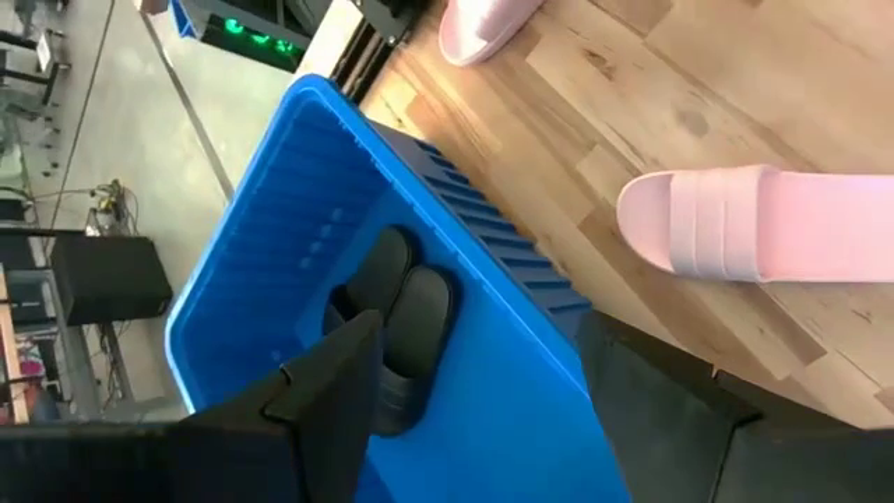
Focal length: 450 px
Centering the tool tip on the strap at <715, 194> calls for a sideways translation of 206 mm to the right.
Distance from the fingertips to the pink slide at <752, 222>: 329 mm.
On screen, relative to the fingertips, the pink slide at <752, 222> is higher.
